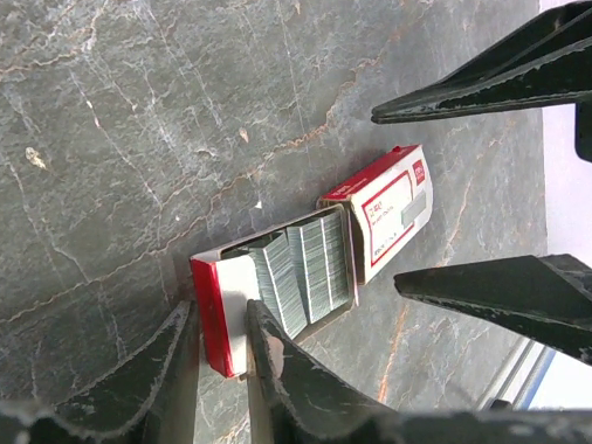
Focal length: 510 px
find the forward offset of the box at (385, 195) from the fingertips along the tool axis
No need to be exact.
Still 6 centimeters.

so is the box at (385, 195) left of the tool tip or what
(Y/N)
N

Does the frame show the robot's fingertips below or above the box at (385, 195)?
In the frame, the robot's fingertips are below the box at (385, 195).

